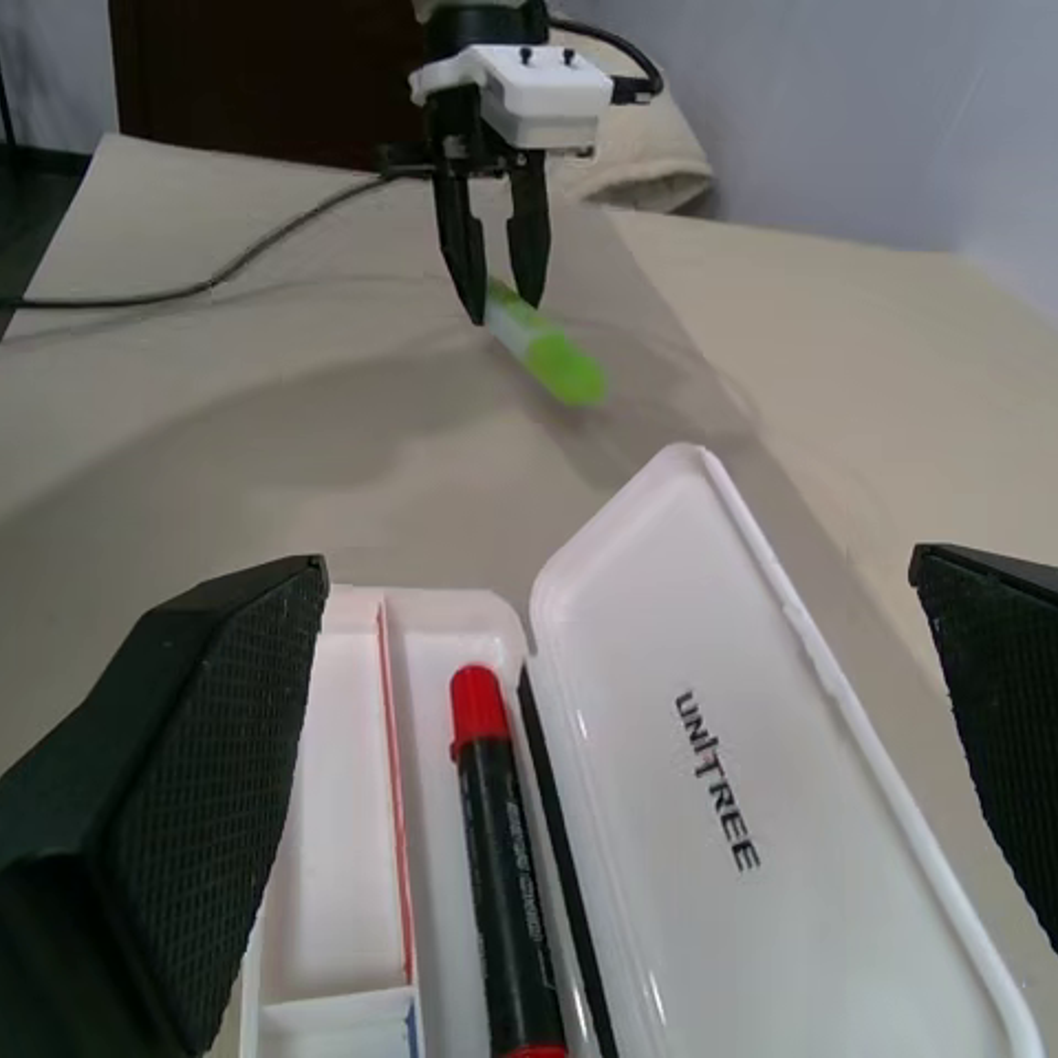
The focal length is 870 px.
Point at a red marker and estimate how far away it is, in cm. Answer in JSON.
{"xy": [523, 1001], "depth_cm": 20.4}
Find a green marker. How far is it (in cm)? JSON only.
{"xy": [536, 342], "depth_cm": 38.4}
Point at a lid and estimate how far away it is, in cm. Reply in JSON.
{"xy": [776, 909], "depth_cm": 18.7}
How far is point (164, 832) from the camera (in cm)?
6.2
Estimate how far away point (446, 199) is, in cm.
36.4
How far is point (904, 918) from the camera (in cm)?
16.3
